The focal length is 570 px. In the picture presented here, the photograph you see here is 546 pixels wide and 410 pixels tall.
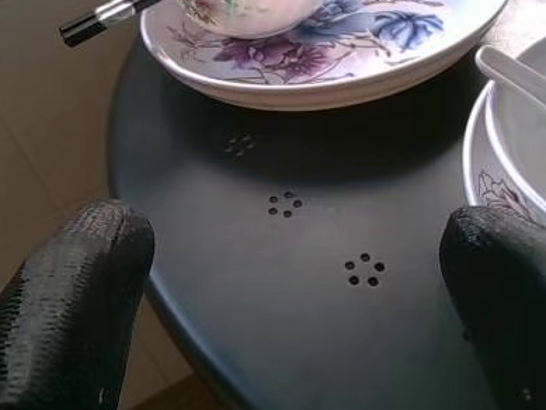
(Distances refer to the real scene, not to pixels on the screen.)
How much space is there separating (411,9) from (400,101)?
85mm

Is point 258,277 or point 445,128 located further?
point 445,128

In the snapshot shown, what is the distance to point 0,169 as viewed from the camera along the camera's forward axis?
568 mm

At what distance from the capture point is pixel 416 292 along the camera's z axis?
220mm

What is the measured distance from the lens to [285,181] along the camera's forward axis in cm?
27.3

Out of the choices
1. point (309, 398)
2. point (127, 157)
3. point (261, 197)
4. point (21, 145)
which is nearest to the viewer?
point (309, 398)

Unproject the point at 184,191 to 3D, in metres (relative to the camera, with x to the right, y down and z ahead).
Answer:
(-0.044, -0.007, 0.282)

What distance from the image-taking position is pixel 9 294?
0.07 meters

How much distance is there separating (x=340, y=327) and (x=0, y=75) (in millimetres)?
432

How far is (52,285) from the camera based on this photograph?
0.233ft

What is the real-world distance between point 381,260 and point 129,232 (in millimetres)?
157

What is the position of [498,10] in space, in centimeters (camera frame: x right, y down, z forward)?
(11.2, -9.6, 27.6)

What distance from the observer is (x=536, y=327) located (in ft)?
0.25

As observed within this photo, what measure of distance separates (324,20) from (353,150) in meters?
0.12

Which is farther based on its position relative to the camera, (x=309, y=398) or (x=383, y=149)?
(x=383, y=149)

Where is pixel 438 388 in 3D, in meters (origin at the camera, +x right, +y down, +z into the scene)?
(0.054, 0.060, 0.193)

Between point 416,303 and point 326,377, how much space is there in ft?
0.14

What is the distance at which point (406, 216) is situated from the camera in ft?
0.80

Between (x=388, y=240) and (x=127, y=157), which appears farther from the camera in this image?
(x=127, y=157)

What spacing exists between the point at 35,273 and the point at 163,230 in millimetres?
195

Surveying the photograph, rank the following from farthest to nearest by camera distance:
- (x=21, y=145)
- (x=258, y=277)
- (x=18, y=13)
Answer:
(x=21, y=145) → (x=18, y=13) → (x=258, y=277)

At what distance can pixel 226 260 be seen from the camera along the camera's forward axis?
248 millimetres

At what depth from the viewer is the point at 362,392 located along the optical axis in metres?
0.20
